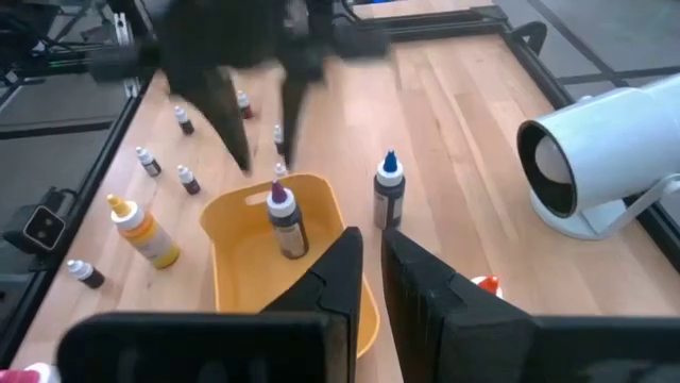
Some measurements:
If the image is cropped to the columns between its right edge and the purple-topped bottle at column 284, row 213's center, is the white cylinder at column 612, row 133's center inside the crop? Answer: Yes
If you stood opposite the camera facing the lens, which side is the white cylinder at column 612, row 133 on, left or right? Answer: Left
Between the purple-topped bottle at column 284, row 213 and the blue-topped bottle at column 388, row 180, which would min() with key set to pixel x return, the purple-topped bottle at column 284, row 213 or the blue-topped bottle at column 388, row 180? Answer: The purple-topped bottle
